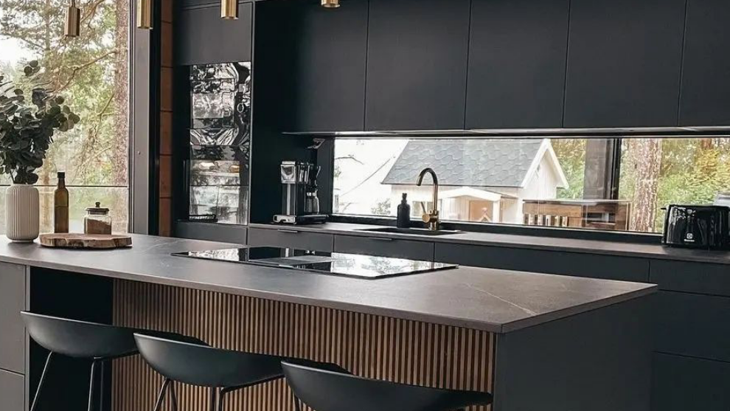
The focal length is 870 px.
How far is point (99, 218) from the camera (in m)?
3.43
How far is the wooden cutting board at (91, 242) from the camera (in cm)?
322.1
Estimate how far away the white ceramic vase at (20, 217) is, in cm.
337.9
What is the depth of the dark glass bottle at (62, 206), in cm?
346.7
